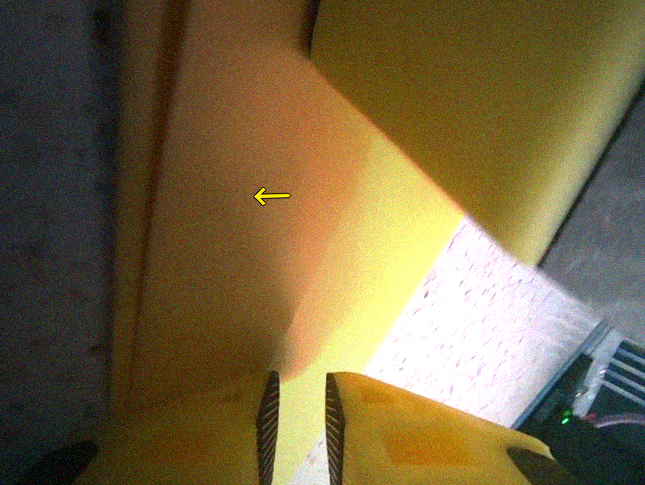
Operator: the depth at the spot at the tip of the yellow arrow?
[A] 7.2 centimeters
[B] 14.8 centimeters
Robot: [A]
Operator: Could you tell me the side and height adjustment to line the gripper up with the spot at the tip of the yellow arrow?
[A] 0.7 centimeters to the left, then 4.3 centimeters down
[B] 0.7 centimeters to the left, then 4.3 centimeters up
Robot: [B]
